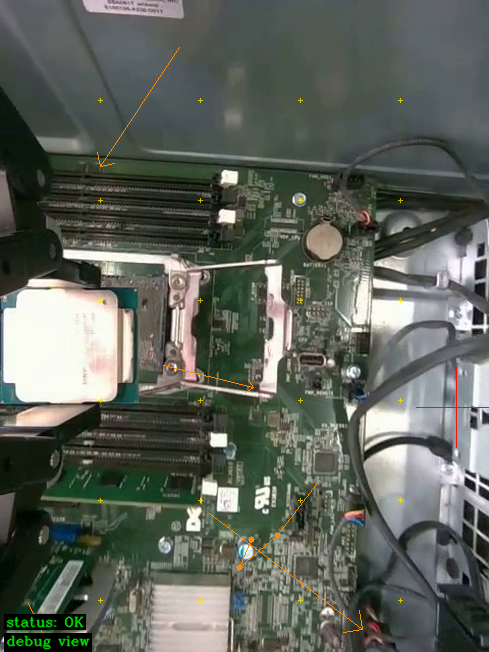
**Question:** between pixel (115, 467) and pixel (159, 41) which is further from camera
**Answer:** pixel (115, 467)

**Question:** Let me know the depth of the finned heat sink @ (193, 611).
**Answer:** about 20.8 centimeters

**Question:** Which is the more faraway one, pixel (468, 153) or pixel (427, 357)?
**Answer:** pixel (468, 153)

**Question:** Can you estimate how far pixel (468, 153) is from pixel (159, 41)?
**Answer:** about 15.4 centimeters

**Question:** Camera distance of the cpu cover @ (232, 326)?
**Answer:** about 22.3 centimeters

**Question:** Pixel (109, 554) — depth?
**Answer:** about 21.8 centimeters

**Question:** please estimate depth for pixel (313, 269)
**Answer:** about 22.6 centimeters

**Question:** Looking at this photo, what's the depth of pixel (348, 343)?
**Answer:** about 22.6 centimeters

